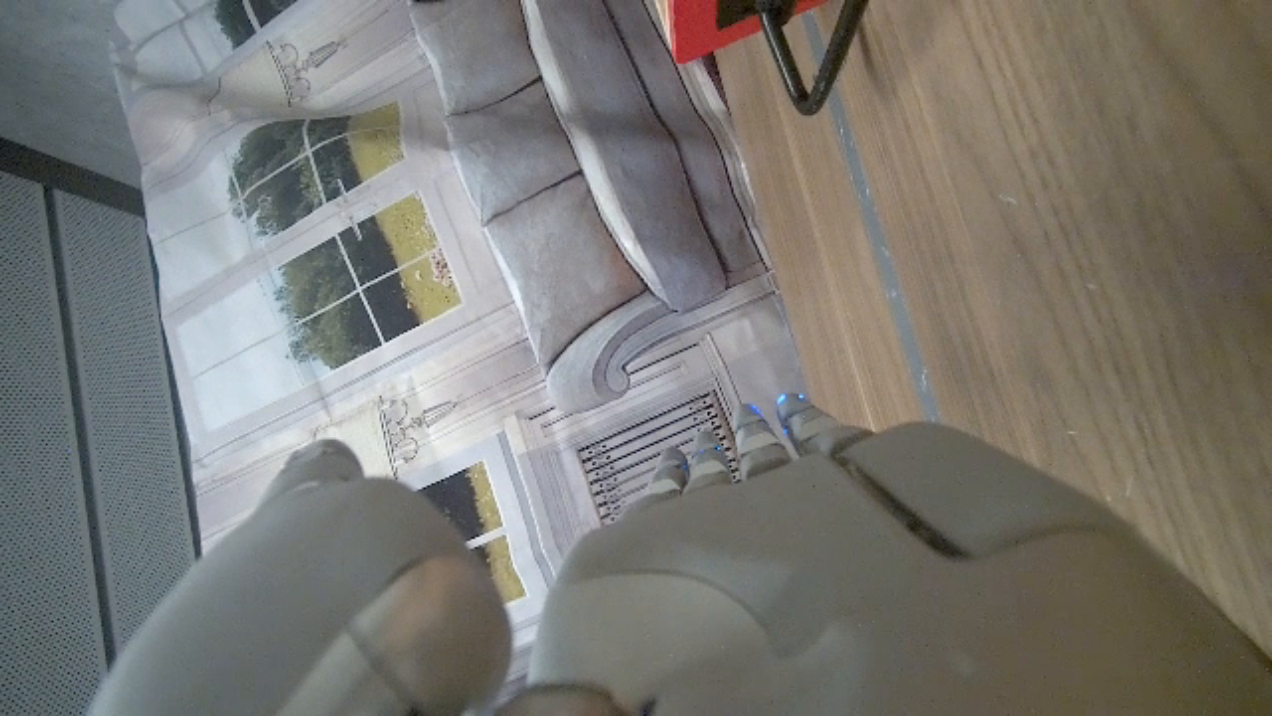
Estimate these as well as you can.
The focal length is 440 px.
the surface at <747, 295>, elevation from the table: 38 mm
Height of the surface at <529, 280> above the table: 295 mm
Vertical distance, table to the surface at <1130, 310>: 0 mm
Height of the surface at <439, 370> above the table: 444 mm
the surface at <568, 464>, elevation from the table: 297 mm
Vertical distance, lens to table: 126 mm
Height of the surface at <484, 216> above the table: 330 mm
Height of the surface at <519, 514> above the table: 372 mm
